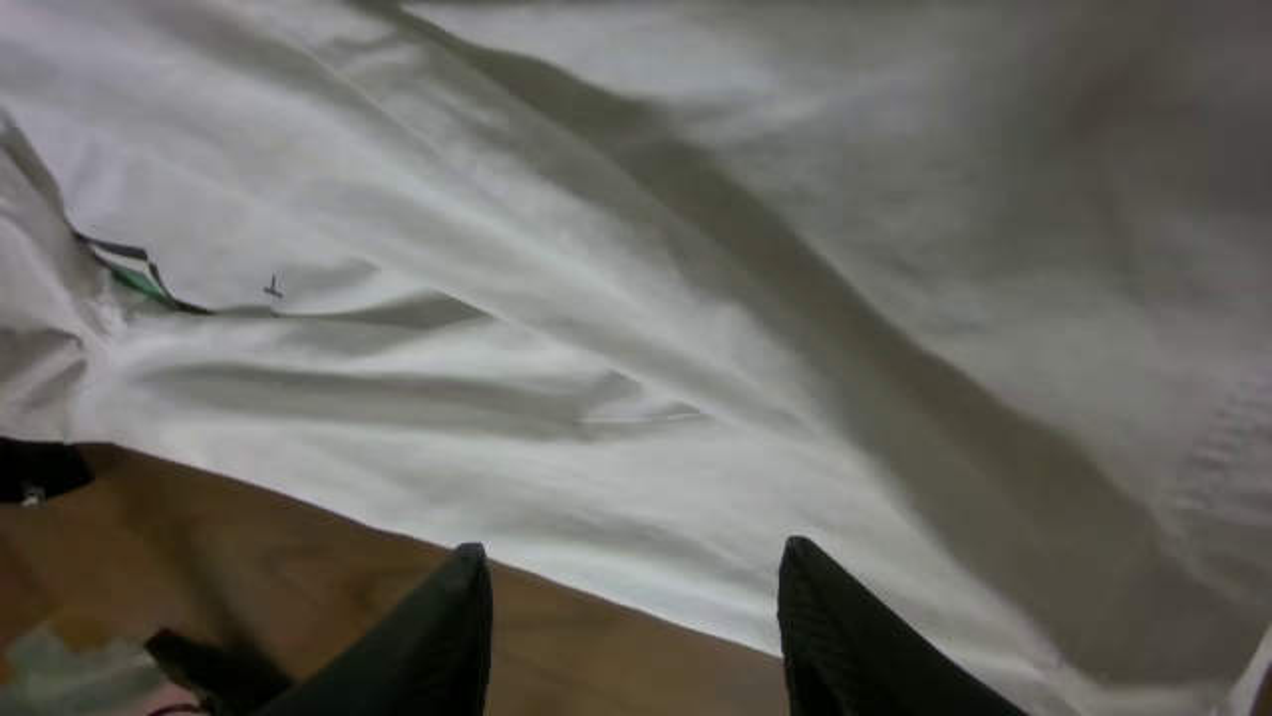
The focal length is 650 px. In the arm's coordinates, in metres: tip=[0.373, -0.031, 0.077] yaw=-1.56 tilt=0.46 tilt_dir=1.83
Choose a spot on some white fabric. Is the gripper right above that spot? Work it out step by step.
White fabric: at (740, 275)
Going straight down, the gripper lands at: (783, 329)
Gap right in the picture ≈ -0.013 m
Gap up in the picture ≈ 0.013 m
Picture right, in the arm's axes = (cos(yaw), sin(yaw)) = (cos(-1.56), sin(-1.56)) = (0.011, -1.000)
Picture up, in the arm's axes = (-sin(yaw), cos(yaw)) = (1.000, 0.011)
Move = gap right * picture right + gap up * picture up = -0.013 * (0.011, -1.000) + 0.013 * (1.000, 0.011) = (0.013, 0.013) m
Target = tip + move = (0.373, -0.031) + (0.013, 0.013) = (0.386, -0.018) m
Length of the move = sqrt(0.013^2 + 0.013^2) = 0.018 m
Lined up (within 0.02 m)? 0.018 < 0.02, so yes
